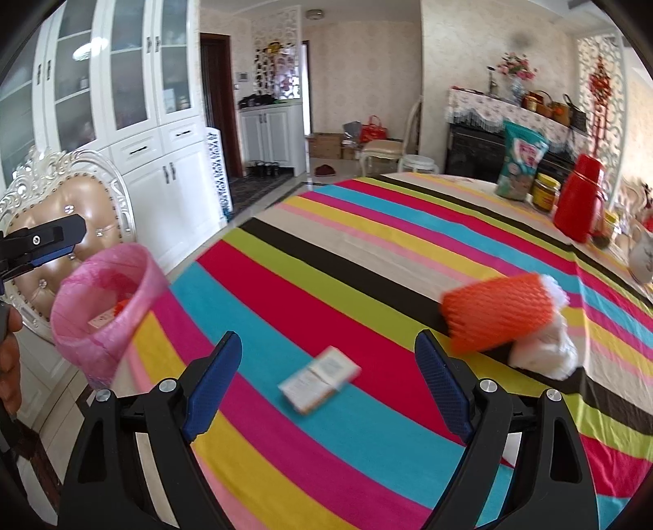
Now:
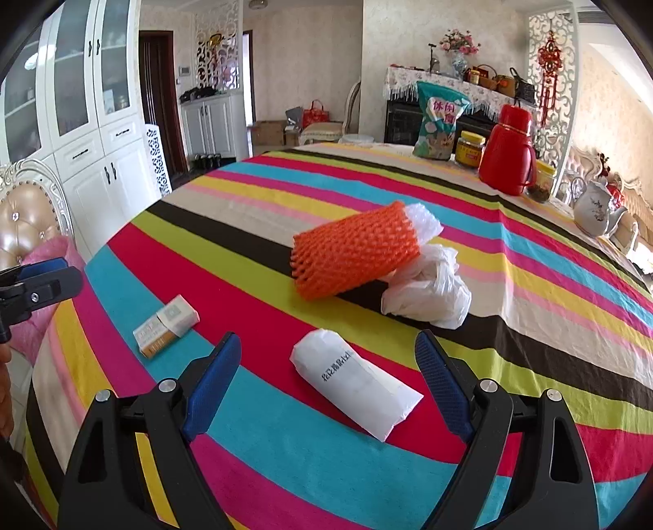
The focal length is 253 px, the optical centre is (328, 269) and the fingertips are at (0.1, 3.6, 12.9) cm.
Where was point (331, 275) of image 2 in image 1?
[484, 335]
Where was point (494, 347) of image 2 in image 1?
[579, 393]
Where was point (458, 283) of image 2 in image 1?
[570, 345]
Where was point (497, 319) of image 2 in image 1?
[582, 370]
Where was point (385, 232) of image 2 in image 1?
[532, 303]
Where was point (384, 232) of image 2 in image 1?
[531, 303]
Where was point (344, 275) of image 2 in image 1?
[495, 336]
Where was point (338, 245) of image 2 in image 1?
[493, 310]
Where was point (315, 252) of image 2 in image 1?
[472, 314]
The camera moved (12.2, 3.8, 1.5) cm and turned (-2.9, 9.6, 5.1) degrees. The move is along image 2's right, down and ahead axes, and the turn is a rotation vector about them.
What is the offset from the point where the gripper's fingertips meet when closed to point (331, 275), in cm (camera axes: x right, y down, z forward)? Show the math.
In image 1: (484, 335)
Lens distortion: too large to triangulate
Depth by eye ≈ 22.1 cm
Right of the camera = (x - centre x) * depth / focal length = (331 - 328) * 22.1 / 253 = 0.3 cm
Down from the camera = (y - centre y) * depth / focal length = (275 - 269) * 22.1 / 253 = 0.5 cm
Offset = (right, down, depth) - fingertips = (0.3, 0.5, 22.1) - (0.1, 3.6, 12.9) = (0.2, -3.1, 9.2) cm
If I closed now, would that point be between the fingertips? no
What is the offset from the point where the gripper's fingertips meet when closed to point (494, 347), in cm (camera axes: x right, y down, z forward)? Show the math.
In image 1: (579, 393)
Lens distortion: too large to triangulate
Depth by eye ≈ 19.1 cm
Right of the camera ≈ 15.6 cm
Down from the camera ≈ 7.4 cm
Offset = (right, down, depth) - fingertips = (15.6, 7.4, 19.1) - (0.1, 3.6, 12.9) = (15.5, 3.8, 6.2) cm
If I closed now, would that point be between the fingertips? no
